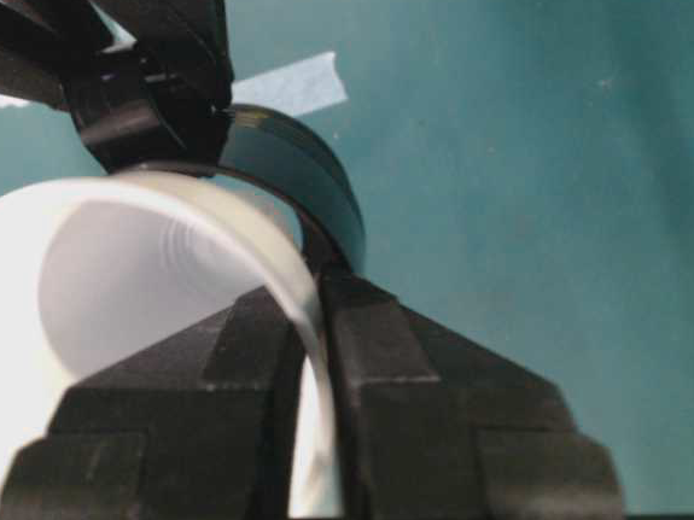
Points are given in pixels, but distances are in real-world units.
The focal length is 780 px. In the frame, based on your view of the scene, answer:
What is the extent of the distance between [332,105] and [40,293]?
0.517 ft

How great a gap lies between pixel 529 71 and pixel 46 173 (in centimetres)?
18.2

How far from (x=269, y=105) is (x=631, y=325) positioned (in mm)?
156

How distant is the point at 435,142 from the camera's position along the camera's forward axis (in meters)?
0.286

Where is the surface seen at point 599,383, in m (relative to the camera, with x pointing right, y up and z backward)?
(0.094, -0.046, -0.296)

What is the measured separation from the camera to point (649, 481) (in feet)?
0.985

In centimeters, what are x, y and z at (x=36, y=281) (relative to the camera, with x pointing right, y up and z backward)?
(-6.0, -0.4, -15.0)

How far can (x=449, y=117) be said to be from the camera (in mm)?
285

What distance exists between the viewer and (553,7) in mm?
277

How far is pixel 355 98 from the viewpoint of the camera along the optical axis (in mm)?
285

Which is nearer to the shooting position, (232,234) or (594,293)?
(232,234)

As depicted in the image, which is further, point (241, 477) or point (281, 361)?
point (281, 361)

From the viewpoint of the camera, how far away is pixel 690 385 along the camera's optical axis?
11.58 inches

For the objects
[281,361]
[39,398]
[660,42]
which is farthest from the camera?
[660,42]

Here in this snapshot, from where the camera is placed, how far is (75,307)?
0.159m

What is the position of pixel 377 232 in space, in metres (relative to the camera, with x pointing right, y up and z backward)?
(0.011, 0.010, -0.292)

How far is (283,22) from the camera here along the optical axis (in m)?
0.282

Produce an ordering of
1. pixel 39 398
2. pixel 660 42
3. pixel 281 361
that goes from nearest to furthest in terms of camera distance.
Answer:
pixel 281 361 < pixel 39 398 < pixel 660 42

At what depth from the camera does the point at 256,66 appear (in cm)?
28.5

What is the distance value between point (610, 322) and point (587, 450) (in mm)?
225

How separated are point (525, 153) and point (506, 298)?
0.054 meters

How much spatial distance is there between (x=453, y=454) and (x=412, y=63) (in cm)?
22.3

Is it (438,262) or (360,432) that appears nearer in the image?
(360,432)
